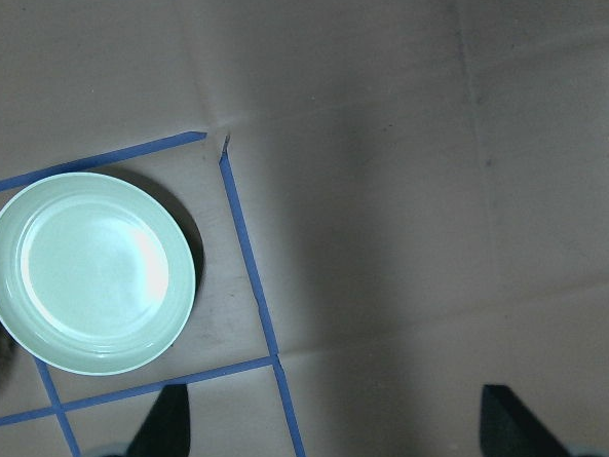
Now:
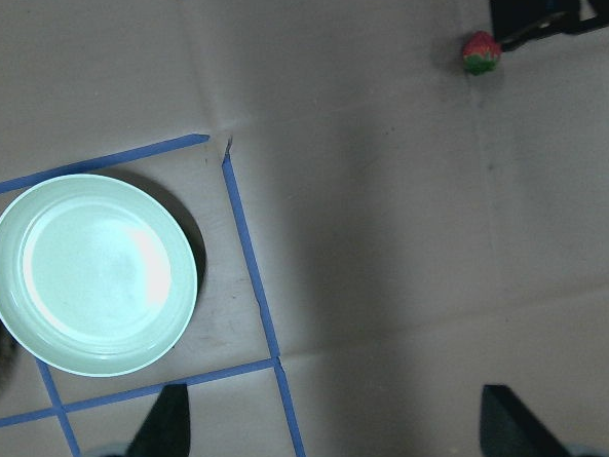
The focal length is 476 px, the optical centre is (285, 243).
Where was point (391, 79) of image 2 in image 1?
[389, 75]
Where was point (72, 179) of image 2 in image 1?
[69, 177]
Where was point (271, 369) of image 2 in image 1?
[270, 367]
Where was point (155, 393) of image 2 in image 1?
[155, 392]
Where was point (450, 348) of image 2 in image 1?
[449, 345]
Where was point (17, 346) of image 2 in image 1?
[16, 345]
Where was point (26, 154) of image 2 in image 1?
[23, 153]
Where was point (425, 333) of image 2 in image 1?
[424, 330]
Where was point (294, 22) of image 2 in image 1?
[291, 18]
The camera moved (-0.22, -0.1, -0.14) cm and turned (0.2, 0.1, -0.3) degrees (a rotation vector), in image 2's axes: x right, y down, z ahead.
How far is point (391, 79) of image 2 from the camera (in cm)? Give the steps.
Match in image 1: (389, 75)
Lens distortion: small
Corrected for the turn = (389, 75) rotated by (-0.2, -0.1, 0.3) degrees = (389, 77)
Disparity in x = 389 - 391 = -2 px, too small to triangulate
Estimated depth ≈ 43.9 cm
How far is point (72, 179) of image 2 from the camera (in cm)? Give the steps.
Match in image 1: (69, 177)
Lens distortion: small
Corrected for the turn = (69, 177) rotated by (-0.2, -0.1, 0.3) degrees = (68, 178)
Disparity in x = 68 - 72 = -4 px, too small to triangulate
Estimated depth ≈ 43.3 cm
